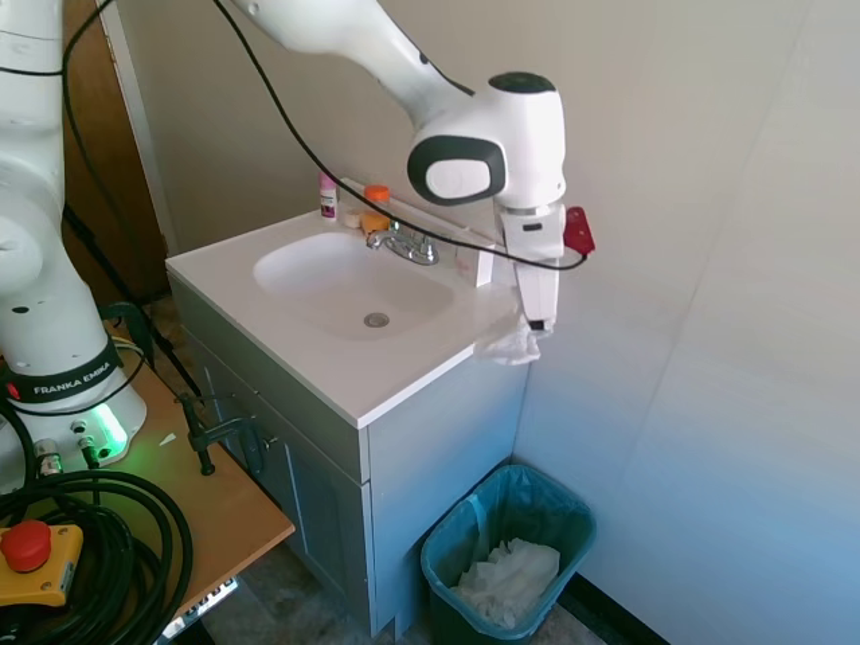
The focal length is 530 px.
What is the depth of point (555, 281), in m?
0.60
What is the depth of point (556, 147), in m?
0.57
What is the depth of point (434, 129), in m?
0.57
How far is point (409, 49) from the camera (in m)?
0.61
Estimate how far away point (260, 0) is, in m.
0.48
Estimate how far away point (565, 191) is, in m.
0.62
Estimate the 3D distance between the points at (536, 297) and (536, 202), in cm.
10.9
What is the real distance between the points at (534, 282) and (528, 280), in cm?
0.7
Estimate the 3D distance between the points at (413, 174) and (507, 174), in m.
0.10
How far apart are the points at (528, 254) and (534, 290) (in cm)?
4.5
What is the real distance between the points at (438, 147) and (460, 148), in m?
0.02
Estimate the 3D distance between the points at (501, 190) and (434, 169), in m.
0.08
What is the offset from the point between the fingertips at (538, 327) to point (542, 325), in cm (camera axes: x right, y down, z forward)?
0.3, -0.2, -1.3
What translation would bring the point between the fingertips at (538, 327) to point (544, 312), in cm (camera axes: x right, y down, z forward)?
-2.1, -1.9, -14.3
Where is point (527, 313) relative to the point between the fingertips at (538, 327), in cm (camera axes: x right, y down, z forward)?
-4.1, -1.7, -13.9
